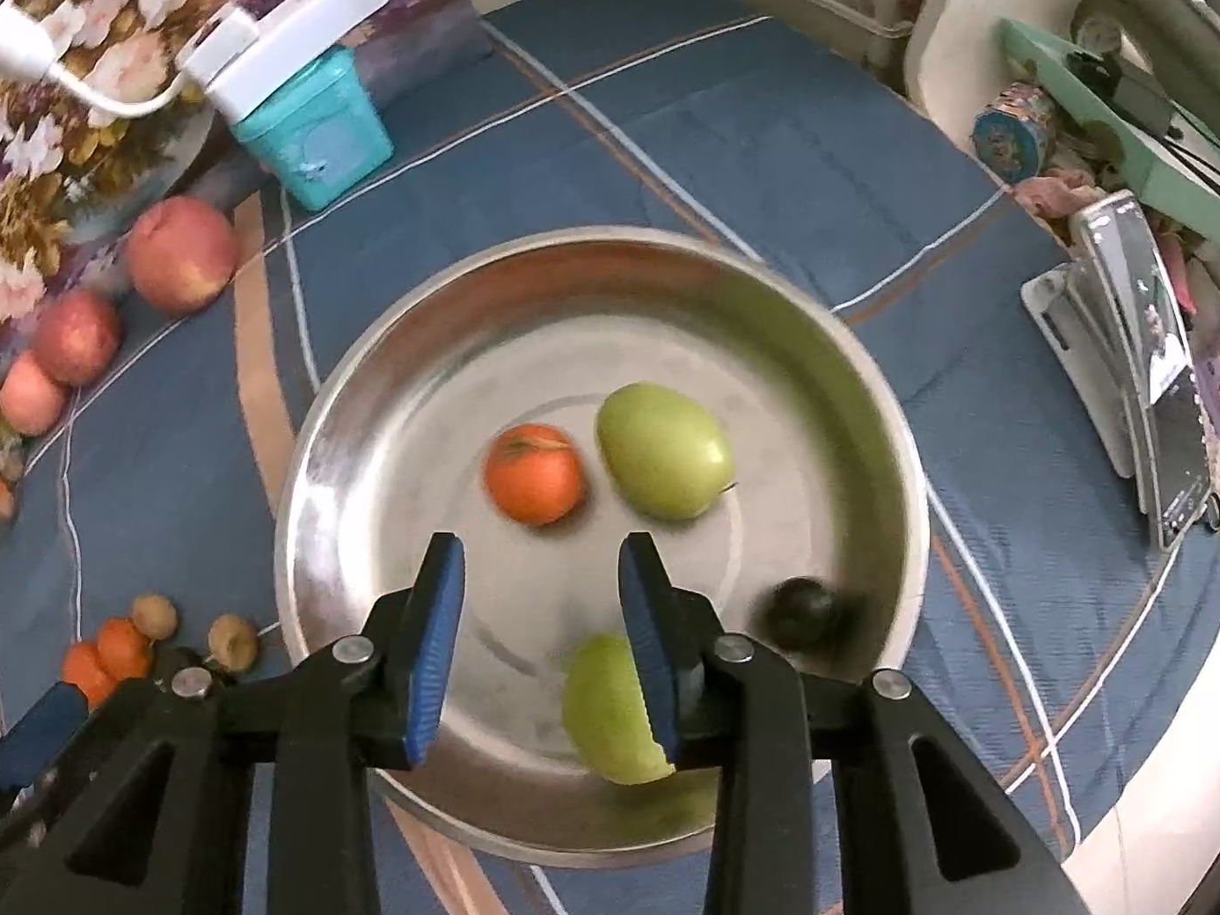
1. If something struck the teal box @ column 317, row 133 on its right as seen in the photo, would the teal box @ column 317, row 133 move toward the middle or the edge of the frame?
The edge.
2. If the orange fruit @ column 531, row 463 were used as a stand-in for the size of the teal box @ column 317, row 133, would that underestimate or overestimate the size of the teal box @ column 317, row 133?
Underestimate.
